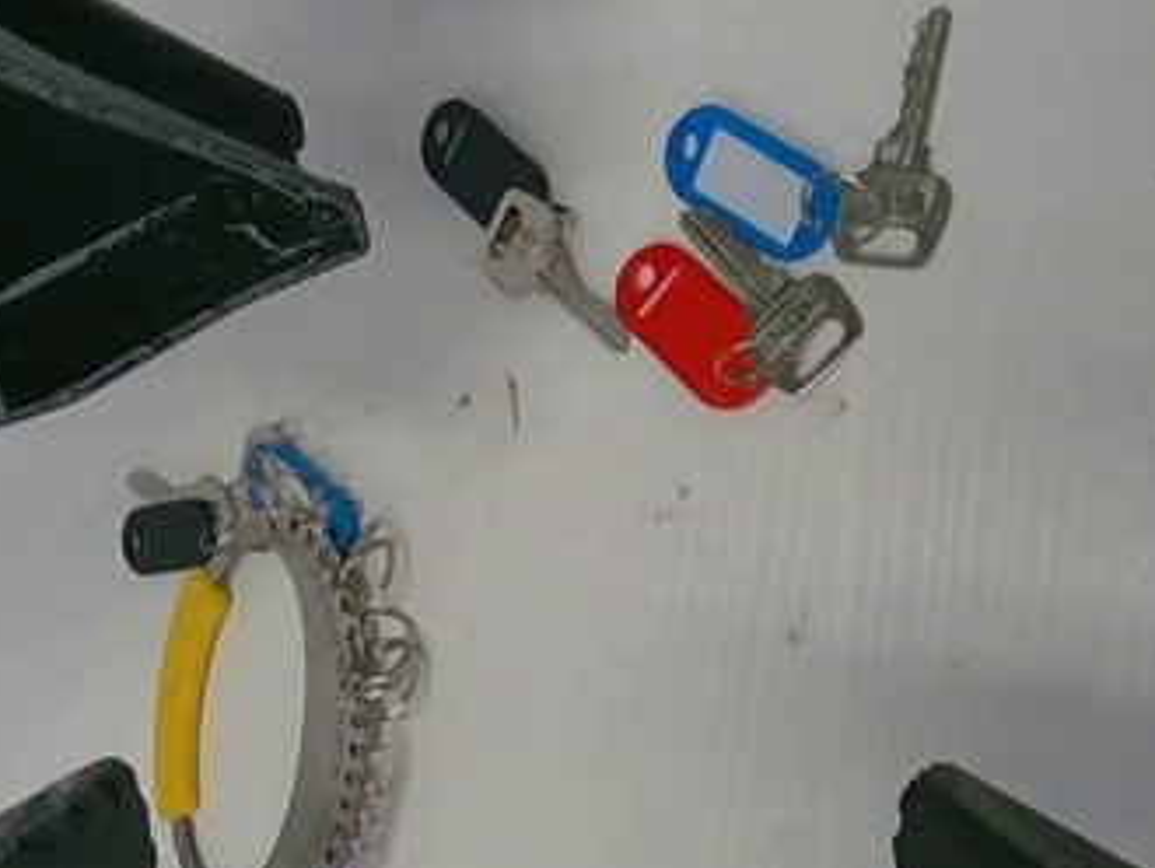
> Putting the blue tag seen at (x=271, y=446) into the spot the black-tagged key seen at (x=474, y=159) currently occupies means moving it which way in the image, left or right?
right
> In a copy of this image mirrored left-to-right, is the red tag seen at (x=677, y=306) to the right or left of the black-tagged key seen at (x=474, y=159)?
left
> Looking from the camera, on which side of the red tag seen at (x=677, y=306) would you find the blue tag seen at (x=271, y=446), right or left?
left
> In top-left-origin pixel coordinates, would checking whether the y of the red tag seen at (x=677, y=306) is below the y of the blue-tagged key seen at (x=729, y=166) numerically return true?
no
